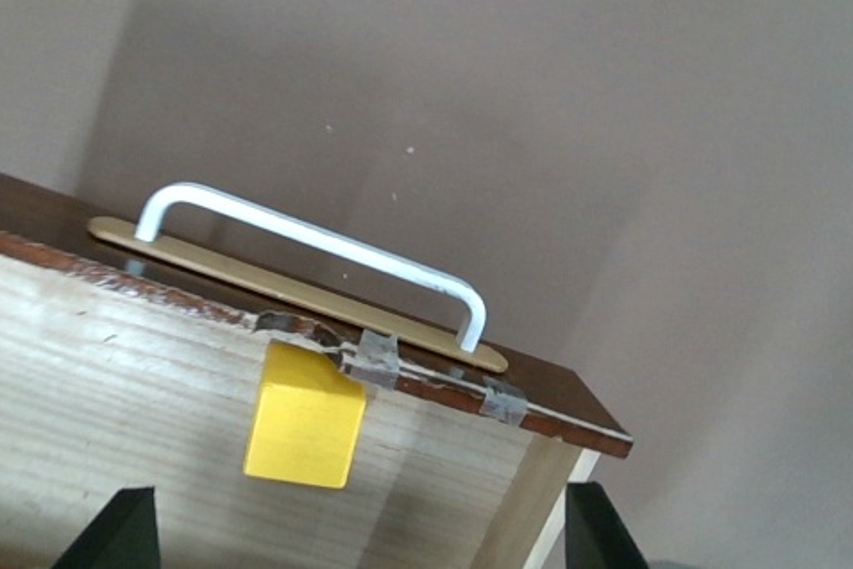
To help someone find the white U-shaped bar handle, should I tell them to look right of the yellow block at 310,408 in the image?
no

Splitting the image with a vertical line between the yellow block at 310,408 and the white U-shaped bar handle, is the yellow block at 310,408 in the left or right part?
right

